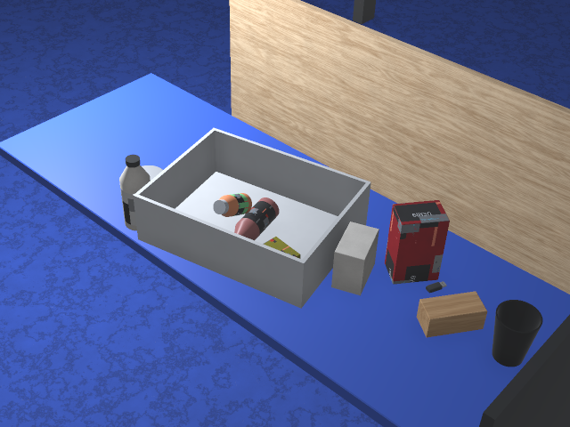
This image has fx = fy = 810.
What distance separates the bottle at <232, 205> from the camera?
~168 centimeters
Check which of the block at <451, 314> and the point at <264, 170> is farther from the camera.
the point at <264, 170>
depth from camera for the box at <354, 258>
~158 centimeters
